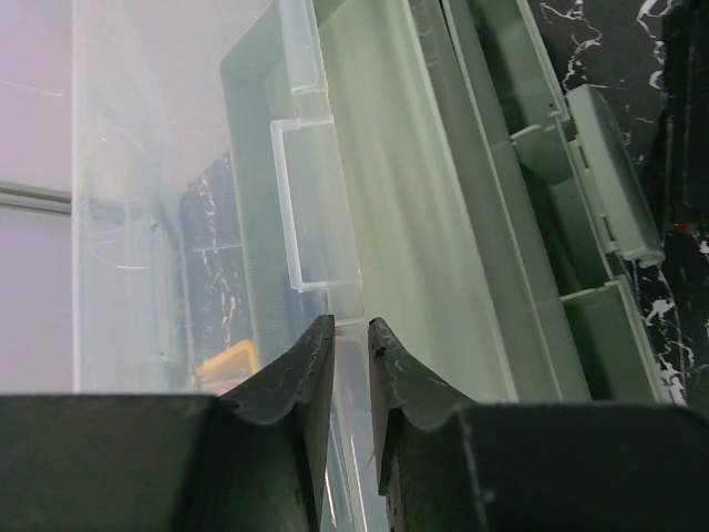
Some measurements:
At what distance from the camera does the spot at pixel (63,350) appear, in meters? 0.63 m
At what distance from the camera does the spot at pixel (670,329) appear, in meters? 0.29 m
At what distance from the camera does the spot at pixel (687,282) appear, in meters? 0.29 m
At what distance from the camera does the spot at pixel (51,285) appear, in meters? 0.65 m
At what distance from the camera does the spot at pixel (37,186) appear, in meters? 0.66 m
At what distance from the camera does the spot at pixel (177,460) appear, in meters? 0.03 m
